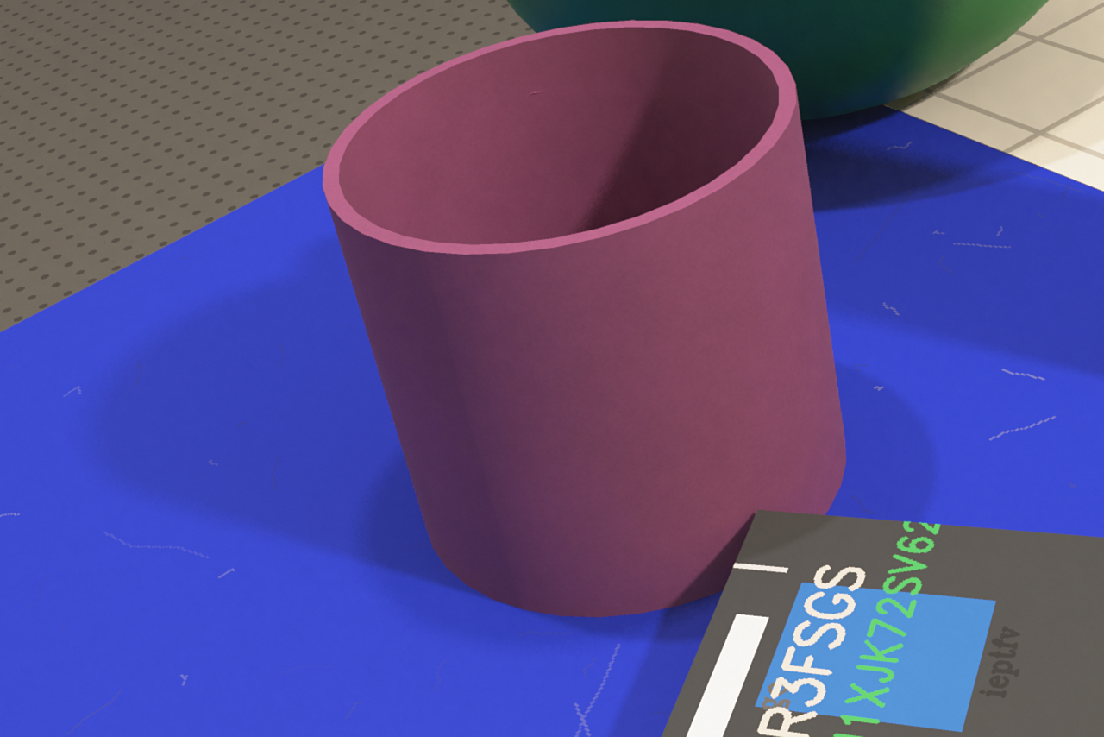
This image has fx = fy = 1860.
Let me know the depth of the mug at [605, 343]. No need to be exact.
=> I'd say 31 cm.
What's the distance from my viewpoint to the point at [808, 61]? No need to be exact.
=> 43 cm from the camera.
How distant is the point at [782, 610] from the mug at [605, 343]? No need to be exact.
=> Roughly 5 cm.
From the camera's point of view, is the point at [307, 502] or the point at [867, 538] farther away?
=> It would be the point at [307, 502].
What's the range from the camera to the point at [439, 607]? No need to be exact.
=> The point at [439, 607] sits about 35 cm away.
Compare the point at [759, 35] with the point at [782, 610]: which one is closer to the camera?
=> It looks like the point at [782, 610] is nearer.
